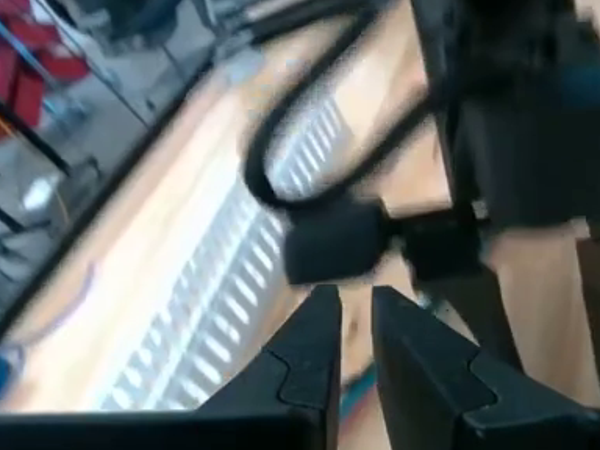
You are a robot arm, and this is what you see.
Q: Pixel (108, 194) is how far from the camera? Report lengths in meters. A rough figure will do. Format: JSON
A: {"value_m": 0.64}
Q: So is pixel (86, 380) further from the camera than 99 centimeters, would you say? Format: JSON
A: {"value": false}
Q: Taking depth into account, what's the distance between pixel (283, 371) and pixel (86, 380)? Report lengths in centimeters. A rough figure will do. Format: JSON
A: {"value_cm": 39}
